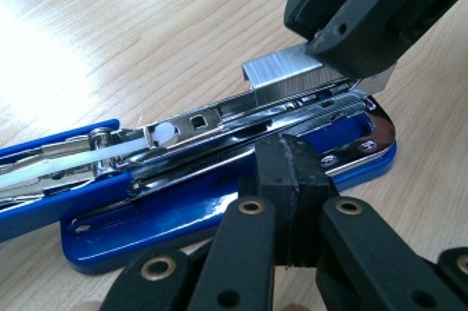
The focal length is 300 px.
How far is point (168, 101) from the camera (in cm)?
15.1
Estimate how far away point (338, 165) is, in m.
0.111
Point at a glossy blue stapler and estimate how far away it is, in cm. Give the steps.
Pixel: (135, 187)
Edges: (160, 122), (200, 238)
Apparent span = sqrt((200 - 160)^2 + (238 - 122)^2) = 123 px
Actual span: about 4.3 cm
Depth = focal length * actual span / apparent span = 300 * 4.3 / 123 = 10.5 cm
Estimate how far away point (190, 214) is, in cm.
10.5
